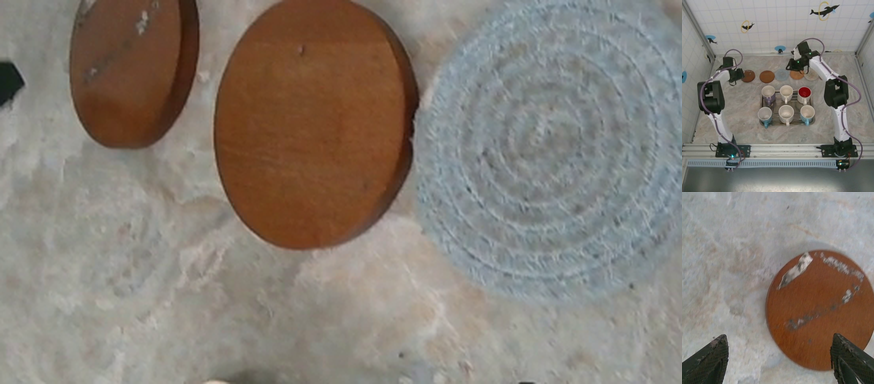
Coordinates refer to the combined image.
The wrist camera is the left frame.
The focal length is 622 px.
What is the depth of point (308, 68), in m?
0.260
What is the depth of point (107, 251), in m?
0.362
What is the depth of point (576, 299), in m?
0.198
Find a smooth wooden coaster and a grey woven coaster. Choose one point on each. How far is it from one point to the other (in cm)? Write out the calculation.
Smooth wooden coaster: pixel (314, 121), depth ~ 25.8 cm
Grey woven coaster: pixel (565, 136), depth ~ 20.2 cm
Difference in the image plane ~ 9.2 cm
Depth difference = 25.8 - 20.2 = 5.6 cm
Straight-line distance = sqrt(difference in the image plane**2 + depth difference**2) = sqrt(9.2**2 + 5.6**2) = 10.8 cm
